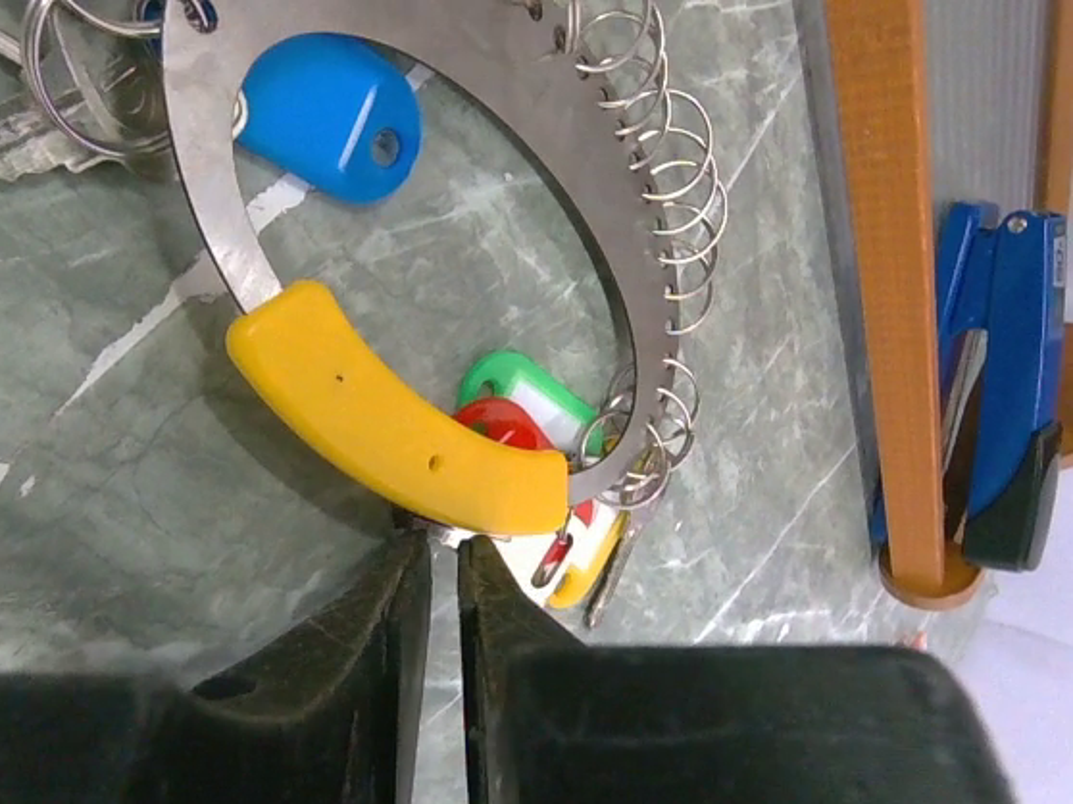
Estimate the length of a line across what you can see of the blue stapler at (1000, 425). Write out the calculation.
Physical size ≈ 14.2 cm
Edge pixels: (1000, 222), (1000, 568)
Size in pixels = 568 - 222 = 346 px
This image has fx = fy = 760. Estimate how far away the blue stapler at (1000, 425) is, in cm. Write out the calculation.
Distance = focal length · physical size / size in pixels = 760 · 14.2 / 346 = 31.2 cm
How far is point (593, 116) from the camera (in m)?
0.153
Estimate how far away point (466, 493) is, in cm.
13.5
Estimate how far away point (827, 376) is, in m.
0.275
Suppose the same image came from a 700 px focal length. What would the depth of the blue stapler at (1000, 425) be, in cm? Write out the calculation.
Distance = focal length · physical size / size in pixels = 700 · 14.2 / 346 = 28.7 cm
